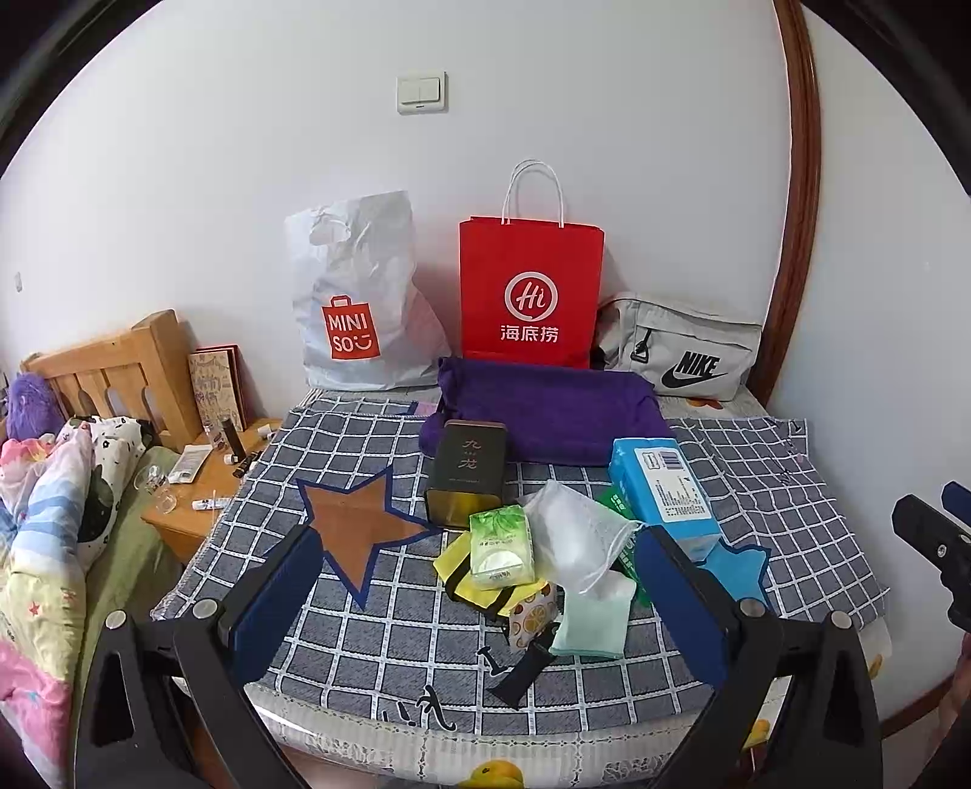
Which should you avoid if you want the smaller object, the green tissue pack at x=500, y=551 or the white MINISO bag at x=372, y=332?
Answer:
The white MINISO bag
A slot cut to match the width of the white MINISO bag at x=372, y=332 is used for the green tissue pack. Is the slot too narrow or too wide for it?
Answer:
Too wide
